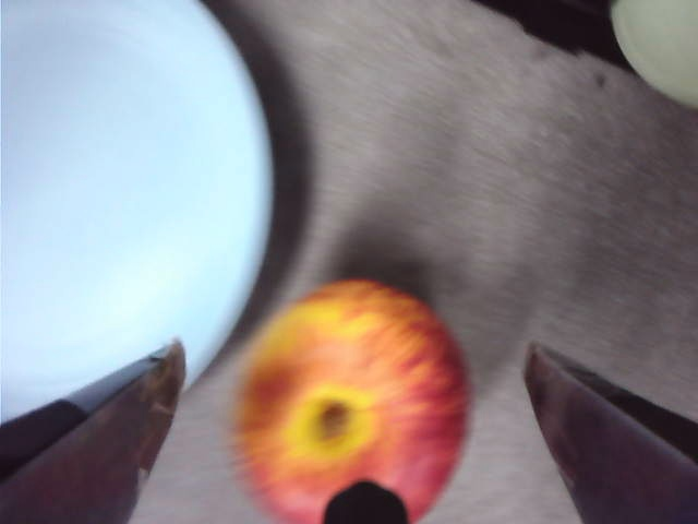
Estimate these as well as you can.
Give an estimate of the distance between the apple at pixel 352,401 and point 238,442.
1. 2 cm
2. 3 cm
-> 2.
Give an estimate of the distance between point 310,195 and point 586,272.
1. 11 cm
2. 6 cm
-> 1.
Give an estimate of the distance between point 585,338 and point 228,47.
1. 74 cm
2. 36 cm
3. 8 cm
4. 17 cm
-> 4.
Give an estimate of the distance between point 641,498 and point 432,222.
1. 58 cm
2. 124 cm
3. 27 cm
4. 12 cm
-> 4.
